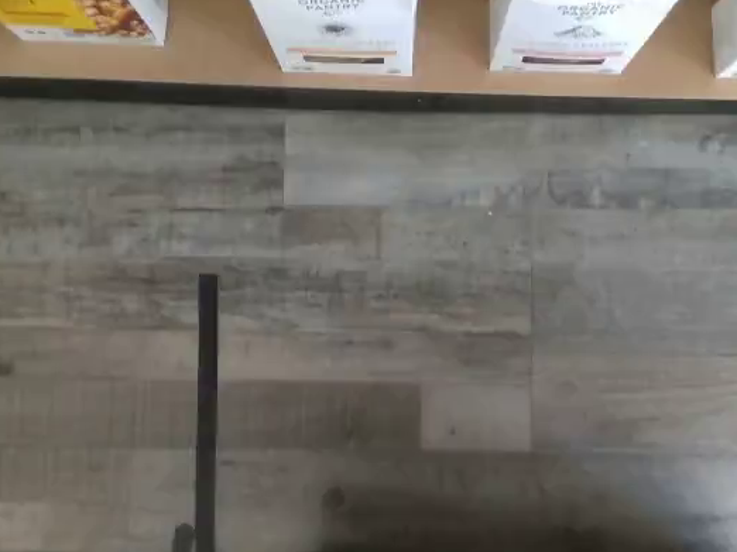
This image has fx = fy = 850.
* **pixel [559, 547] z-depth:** 31 in
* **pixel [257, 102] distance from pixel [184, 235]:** 6 in
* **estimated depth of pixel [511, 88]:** 31 in
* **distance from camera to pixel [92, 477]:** 33 in
